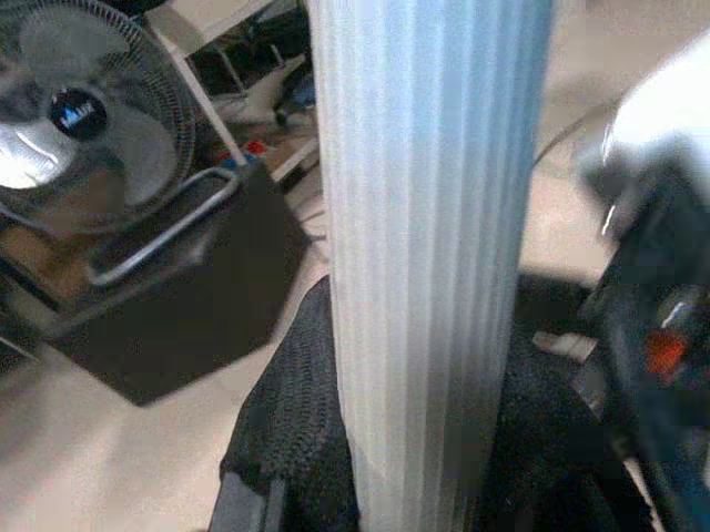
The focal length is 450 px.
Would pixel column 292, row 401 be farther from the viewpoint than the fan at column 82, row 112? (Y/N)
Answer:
N
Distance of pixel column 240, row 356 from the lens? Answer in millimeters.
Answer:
1040 mm
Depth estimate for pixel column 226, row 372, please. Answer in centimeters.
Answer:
100.5 cm
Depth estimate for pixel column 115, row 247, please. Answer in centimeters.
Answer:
95.4 cm
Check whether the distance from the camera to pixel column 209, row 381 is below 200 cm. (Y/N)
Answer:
Y
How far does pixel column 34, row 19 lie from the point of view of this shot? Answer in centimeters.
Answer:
83.1 cm
